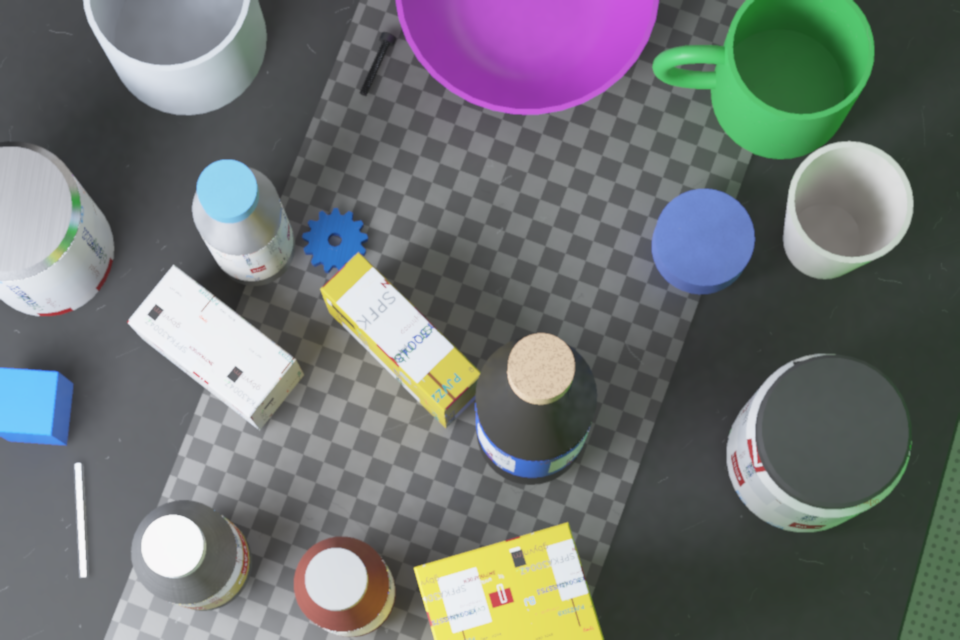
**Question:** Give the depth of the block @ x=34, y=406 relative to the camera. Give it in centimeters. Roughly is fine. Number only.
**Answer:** 117

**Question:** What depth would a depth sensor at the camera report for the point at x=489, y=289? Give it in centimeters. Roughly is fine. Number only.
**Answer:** 122

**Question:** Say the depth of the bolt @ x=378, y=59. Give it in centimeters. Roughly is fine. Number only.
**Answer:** 124

